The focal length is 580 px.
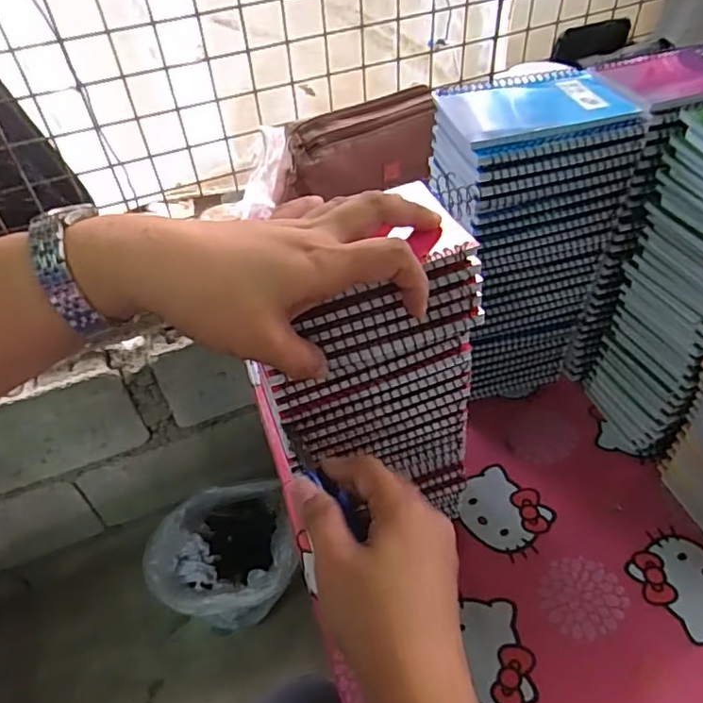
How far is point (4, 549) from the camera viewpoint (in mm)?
1104

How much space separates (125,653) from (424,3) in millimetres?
1251

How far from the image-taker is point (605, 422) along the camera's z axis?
1.865 ft

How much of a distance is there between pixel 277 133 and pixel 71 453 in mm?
662

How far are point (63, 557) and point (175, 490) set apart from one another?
0.916 ft

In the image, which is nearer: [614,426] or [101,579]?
[614,426]

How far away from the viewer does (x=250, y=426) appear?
114.7cm

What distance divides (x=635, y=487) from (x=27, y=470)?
96.0 centimetres

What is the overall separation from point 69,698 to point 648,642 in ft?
3.538

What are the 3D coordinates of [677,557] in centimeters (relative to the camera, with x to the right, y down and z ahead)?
(26.7, 16.9, 47.2)

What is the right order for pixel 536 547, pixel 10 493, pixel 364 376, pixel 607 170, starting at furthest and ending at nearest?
pixel 10 493
pixel 536 547
pixel 607 170
pixel 364 376

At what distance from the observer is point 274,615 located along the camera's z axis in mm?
1142

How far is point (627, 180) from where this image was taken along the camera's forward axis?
44.8 centimetres

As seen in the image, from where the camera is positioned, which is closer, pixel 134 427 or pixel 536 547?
pixel 536 547

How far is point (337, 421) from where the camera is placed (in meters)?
0.369

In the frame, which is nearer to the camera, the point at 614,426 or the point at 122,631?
the point at 614,426

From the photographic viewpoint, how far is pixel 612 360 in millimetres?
538

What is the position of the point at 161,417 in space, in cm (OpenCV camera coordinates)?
(-35.1, 12.2, 105.9)

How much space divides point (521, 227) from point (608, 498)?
257mm

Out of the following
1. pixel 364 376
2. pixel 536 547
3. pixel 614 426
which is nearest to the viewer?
pixel 364 376

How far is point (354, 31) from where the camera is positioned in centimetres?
80.7

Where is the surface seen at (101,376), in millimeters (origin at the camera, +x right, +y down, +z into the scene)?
(-417, 41, 955)

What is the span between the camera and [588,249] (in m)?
0.487
